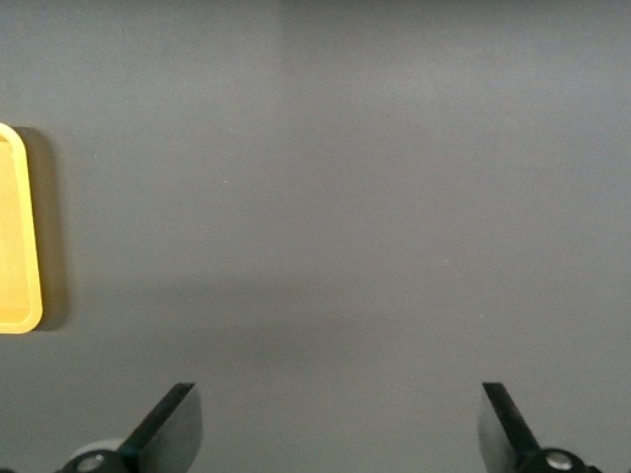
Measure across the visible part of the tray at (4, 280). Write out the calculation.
Physical span ≈ 26.4 cm
Edge pixels: (4, 125), (4, 333)
Span in the image = 333 - 125 = 208 px
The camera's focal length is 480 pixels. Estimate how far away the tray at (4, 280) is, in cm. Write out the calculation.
Depth = focal length · physical span / span in the image = 480 · 26.4 / 208 = 60.9 cm
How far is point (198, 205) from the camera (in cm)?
59.4
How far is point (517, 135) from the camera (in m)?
0.57
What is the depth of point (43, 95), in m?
0.57
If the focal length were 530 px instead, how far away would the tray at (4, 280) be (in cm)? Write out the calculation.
Depth = focal length · physical span / span in the image = 530 · 26.4 / 208 = 67.3 cm
